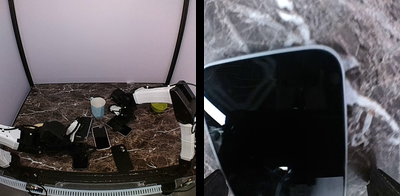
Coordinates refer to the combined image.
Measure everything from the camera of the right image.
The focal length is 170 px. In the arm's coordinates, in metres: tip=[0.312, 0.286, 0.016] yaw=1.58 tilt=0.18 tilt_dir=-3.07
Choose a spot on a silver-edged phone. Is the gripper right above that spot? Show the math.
Silver-edged phone: at (277, 129)
Going straight down, the gripper lands at: (298, 181)
Error right in the picture ≈ -0.010 m
Error up in the picture ≈ 0.037 m
Picture right, in the arm's axes = (cos(yaw), sin(yaw)) = (cos(1.58), sin(1.58)) = (-0.009, 1.000)
Picture up, in the arm's axes = (-sin(yaw), cos(yaw)) = (-1.000, -0.009)
Move = error right * picture right + error up * picture up = -0.010 * (-0.009, 1.000) + 0.037 * (-1.000, -0.009) = (-0.037, -0.010) m
Goal = tip + move = (0.312, 0.286) + (-0.037, -0.010) = (0.275, 0.276) m
Length of the move = sqrt((-0.037)^2 + (-0.010)^2) = 0.038 m
Lined up (within 0.02 m)? 0.038 >= 0.02, so no
